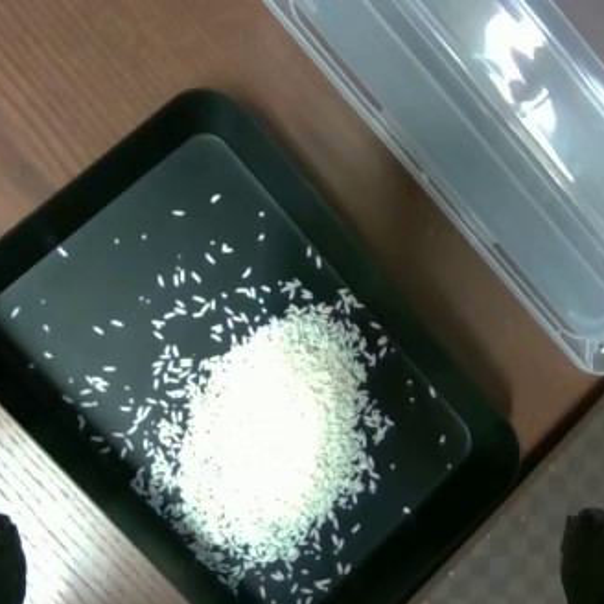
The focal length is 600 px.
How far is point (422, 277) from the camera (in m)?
0.360
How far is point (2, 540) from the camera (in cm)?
8.9
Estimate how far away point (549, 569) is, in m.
0.366
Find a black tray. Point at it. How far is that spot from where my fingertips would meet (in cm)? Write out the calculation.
Where the fingertips would meet: at (282, 544), depth: about 9.5 cm
Black tray: at (65, 277), depth: about 32.6 cm
Forward = object depth - fingertip depth = 32.6 - 9.5 = 23.1 cm
Right of the fingertips: about -12.1 cm
Down from the fingertips: about -6.4 cm
Distance = sqrt(forward^2 + right^2 + down^2) = sqrt(23.1^2 + (-12.1)^2 + (-6.4)^2) = 26.9 cm
